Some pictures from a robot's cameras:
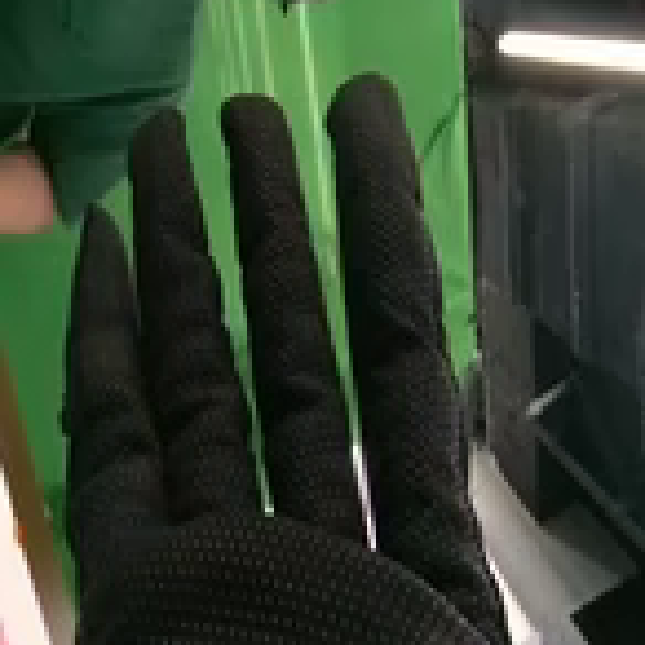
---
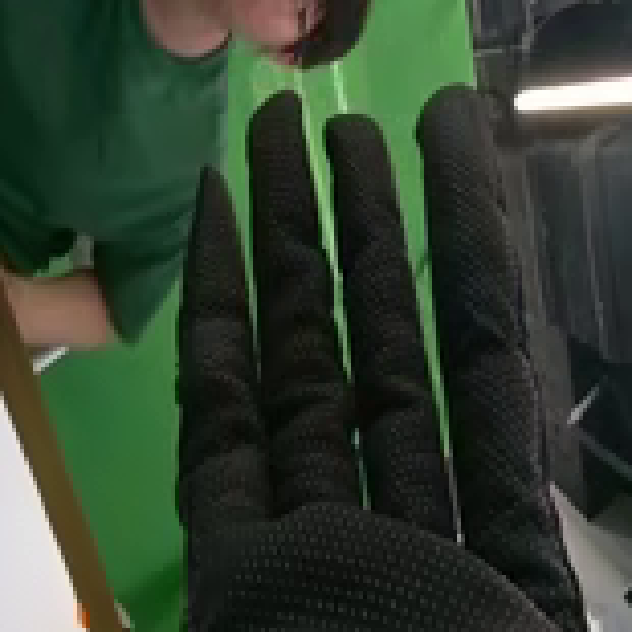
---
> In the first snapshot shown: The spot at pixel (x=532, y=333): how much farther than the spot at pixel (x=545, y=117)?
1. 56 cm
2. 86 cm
1
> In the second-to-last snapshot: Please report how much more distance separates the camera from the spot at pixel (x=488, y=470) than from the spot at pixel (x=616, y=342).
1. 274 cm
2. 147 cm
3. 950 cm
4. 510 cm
2
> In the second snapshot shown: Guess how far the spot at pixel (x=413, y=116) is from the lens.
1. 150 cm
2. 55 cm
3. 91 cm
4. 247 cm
1
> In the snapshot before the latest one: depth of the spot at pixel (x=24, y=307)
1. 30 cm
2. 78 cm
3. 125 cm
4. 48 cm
3
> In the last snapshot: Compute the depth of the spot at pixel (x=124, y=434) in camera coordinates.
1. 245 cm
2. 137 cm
2
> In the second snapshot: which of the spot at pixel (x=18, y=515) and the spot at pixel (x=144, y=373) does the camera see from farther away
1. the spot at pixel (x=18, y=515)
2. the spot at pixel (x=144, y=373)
2
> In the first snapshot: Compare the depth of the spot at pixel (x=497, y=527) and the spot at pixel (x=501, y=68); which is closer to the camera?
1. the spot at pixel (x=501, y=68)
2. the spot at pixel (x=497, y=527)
1
